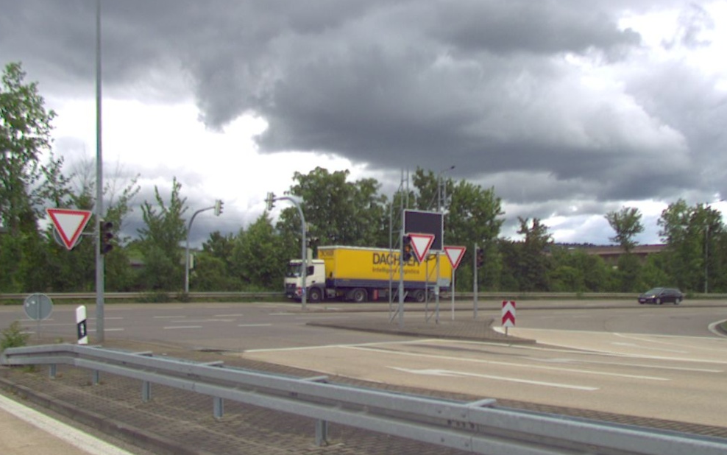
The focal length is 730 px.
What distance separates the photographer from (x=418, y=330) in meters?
25.7

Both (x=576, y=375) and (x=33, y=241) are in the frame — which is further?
(x=33, y=241)

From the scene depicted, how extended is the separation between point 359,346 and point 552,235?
5527cm

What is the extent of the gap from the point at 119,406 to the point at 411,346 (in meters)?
12.0

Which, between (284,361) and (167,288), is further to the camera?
(167,288)

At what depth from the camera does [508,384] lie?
38.6ft

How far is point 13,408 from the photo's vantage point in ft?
31.6

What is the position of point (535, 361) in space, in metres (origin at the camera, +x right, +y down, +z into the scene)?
(3.75, 2.84, 15.83)

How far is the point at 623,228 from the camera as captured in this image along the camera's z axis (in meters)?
78.7

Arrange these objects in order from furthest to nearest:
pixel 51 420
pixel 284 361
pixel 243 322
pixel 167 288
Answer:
pixel 167 288 → pixel 243 322 → pixel 284 361 → pixel 51 420

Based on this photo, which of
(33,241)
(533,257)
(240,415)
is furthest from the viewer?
(533,257)

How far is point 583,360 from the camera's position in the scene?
15829mm

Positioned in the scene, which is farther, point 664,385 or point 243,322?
point 243,322

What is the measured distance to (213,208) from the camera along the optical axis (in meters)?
48.7

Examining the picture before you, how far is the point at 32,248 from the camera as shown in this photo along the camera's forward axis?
47.1 m

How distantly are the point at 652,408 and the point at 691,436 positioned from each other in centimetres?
260

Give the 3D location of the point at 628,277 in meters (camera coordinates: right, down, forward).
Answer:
(28.39, 5.29, 78.62)

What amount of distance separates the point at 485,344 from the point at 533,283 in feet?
175

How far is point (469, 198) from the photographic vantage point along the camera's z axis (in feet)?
217

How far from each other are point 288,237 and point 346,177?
6.74 meters

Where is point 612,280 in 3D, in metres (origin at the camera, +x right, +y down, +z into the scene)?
(26.30, 5.50, 77.62)

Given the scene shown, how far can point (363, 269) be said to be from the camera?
55075 millimetres

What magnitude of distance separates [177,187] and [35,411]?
147 feet
